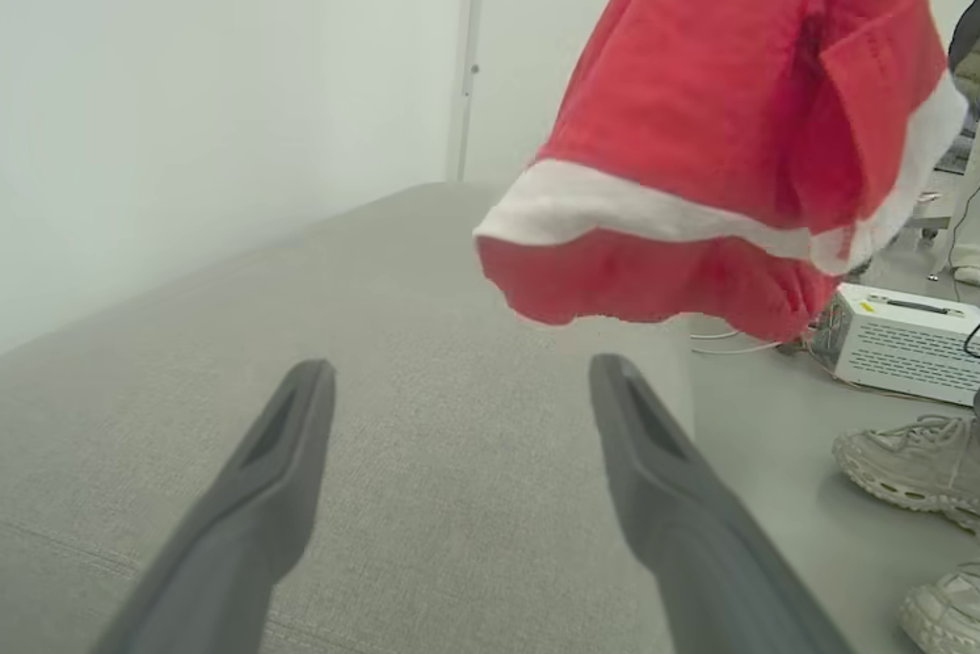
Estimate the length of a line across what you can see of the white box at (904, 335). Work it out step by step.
Real span ≈ 19.9 cm
Endpoints: (893, 391), (913, 294)
Apparent span = √((913 − 893)² + (391 − 294)²) = 99 px
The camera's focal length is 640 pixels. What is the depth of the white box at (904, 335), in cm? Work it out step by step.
Depth = focal length × real span / apparent span = 640 × 19.9 / 99 = 128.6 cm
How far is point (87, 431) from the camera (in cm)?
39.5
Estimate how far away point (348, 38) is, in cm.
111.0
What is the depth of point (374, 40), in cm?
119.7
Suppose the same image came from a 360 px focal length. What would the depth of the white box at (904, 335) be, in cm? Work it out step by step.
Depth = focal length × real span / apparent span = 360 × 19.9 / 99 = 72.4 cm
